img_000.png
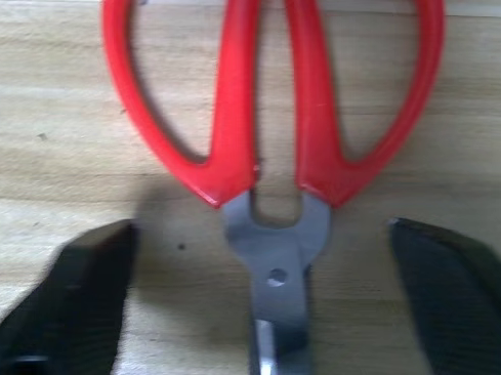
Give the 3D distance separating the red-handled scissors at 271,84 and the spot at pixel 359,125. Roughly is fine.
26 mm
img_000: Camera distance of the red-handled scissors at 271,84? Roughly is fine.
110 mm
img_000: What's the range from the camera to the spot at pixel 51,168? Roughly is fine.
106 mm
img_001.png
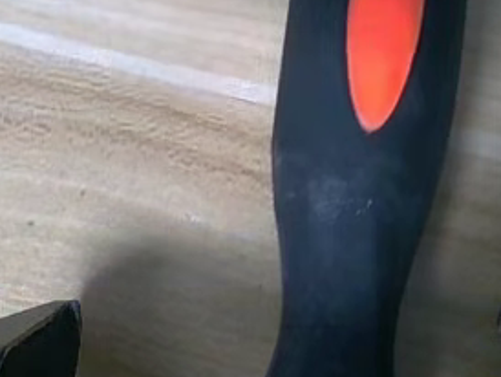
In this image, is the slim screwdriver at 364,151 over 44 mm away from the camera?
yes
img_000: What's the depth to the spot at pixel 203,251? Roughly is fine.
101 mm
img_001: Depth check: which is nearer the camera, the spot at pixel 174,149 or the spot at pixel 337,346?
the spot at pixel 337,346
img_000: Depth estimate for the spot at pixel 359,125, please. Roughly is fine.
107 mm
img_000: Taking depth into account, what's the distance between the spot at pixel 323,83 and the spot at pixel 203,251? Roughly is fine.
53 mm
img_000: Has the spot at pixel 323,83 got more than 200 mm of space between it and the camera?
no
